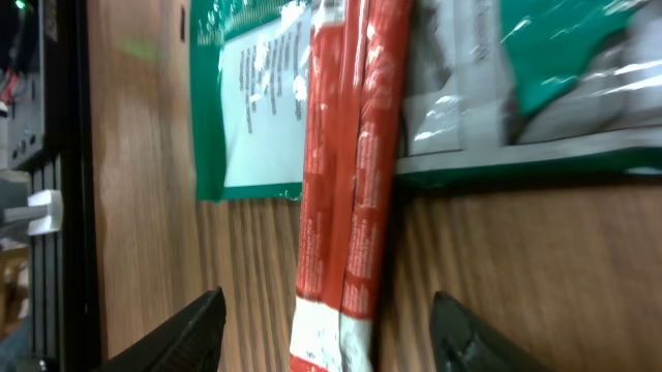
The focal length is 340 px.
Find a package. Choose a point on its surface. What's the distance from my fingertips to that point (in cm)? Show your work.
Where the fingertips would meet: at (326, 308), depth ≈ 9.5 cm
Package: at (359, 26), depth ≈ 9.1 cm
Forward = object depth - fingertip depth = 9.1 - 9.5 = -0.4 cm
Right of the fingertips ≈ 0.9 cm
Down from the fingertips ≈ -7.8 cm
Total distance = sqrt(forward^2 + right^2 + down^2) = sqrt((-0.4)^2 + 0.9^2 + (-7.8)^2) = 7.9 cm
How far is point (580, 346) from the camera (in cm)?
8.0
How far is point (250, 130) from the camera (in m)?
0.132
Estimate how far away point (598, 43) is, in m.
0.069
